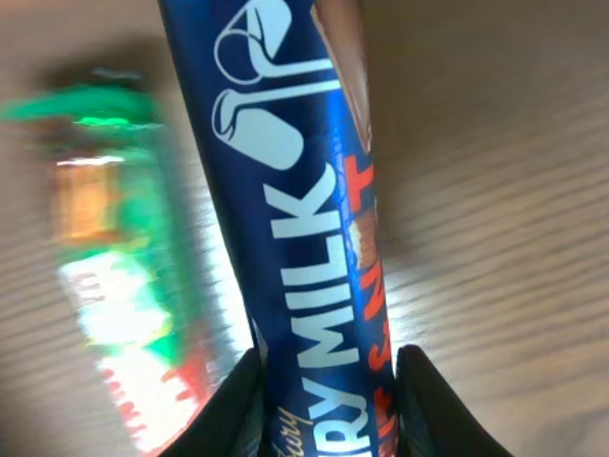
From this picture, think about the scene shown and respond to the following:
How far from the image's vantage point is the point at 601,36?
0.355ft

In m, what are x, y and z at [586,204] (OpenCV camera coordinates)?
(0.083, -0.007, 0.126)

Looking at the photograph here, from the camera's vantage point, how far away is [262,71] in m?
0.06

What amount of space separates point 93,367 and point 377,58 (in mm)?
142

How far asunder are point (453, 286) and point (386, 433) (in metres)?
0.07

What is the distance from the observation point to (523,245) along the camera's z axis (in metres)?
0.13

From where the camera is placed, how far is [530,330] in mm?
144

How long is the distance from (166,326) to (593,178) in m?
0.13

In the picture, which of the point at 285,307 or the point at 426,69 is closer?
the point at 285,307

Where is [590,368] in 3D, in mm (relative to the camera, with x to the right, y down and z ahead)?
(99, 49, 148)

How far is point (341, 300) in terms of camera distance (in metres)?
0.07

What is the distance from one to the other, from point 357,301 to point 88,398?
144mm

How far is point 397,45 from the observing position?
114 millimetres

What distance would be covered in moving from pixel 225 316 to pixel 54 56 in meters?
0.09

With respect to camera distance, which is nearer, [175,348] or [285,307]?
[285,307]

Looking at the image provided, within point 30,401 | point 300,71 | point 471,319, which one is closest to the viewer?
point 300,71

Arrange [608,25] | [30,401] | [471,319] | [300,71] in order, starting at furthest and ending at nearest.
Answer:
[30,401] > [471,319] > [608,25] > [300,71]

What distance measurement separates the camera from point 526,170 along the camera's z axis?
123mm

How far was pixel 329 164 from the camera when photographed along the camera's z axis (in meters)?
0.06

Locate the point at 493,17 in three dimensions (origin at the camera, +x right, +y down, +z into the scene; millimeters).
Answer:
(48, -54, 109)

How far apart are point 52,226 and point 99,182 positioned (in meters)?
0.04

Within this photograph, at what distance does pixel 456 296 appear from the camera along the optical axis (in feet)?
0.46

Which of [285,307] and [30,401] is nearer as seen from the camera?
[285,307]
